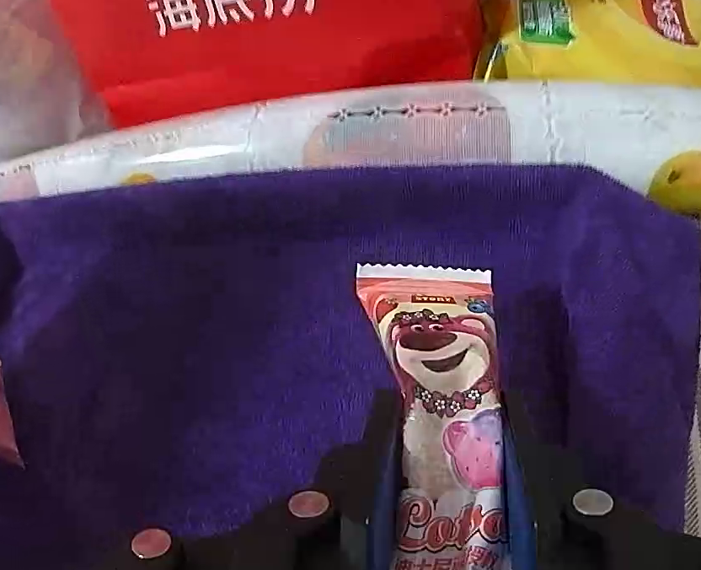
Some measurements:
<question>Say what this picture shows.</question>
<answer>It shows a bear-print packet between my gripper jaws above a purple cloth, with colorful packages in the background.</answer>
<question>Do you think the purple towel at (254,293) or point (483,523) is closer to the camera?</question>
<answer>point (483,523)</answer>
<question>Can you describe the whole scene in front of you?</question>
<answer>My dark gripper jaws are on either side of a slim wrapper with a smiling cartoon bear on it, over a purple cloth. Behind the cloth is a white rolled edge with a fruit print, and beyond that are a red package with white Chinese characters and a yellow package.</answer>
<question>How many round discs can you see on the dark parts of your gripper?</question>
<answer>I can see three round discs.</answer>
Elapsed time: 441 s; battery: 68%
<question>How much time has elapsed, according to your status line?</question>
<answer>441 s</answer>
